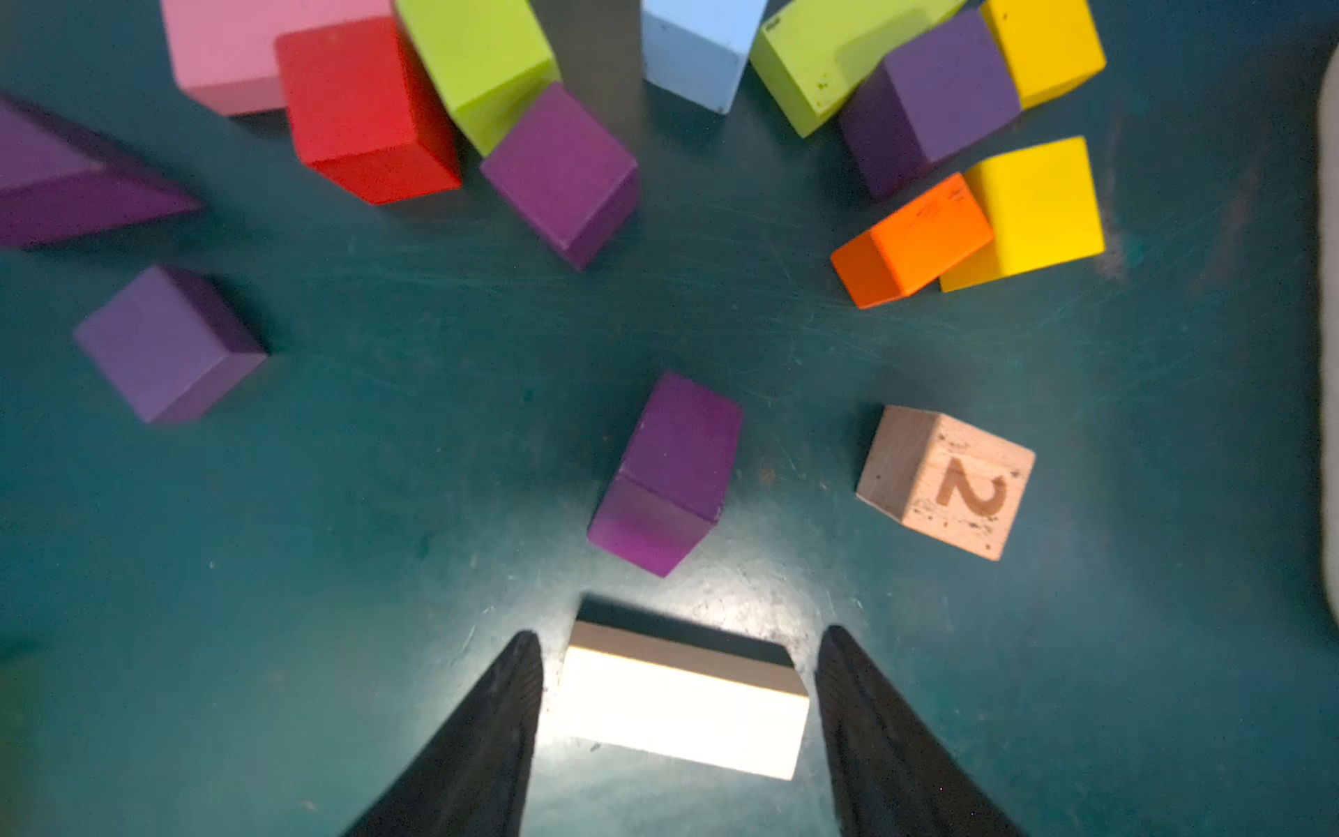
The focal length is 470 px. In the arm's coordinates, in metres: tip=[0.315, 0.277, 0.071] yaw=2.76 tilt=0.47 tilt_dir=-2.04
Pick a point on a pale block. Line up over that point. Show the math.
Pale block: pixel (682, 710)
Where the gripper would land: (666, 578)
Gap right in the image ~ 0.005 m
Gap up in the image ~ -0.038 m
Image right, in the arm's axes = (cos(yaw), sin(yaw)) = (cos(2.76), sin(2.76)) = (-0.928, 0.372)
Image up, in the arm's axes = (-sin(yaw), cos(yaw)) = (-0.372, -0.928)
Move = gap right * image right + gap up * image up = 0.005 * (-0.928, 0.372) + (-0.038) * (-0.372, -0.928) = (0.009, 0.037) m
New position = tip + move = (0.315, 0.277) + (0.009, 0.037) = (0.324, 0.314) m
Distance to move = sqrt(0.009**2 + 0.037**2) = 0.038 m
Lined up before moving (within 0.02 m)? 0.038 >= 0.02, so no
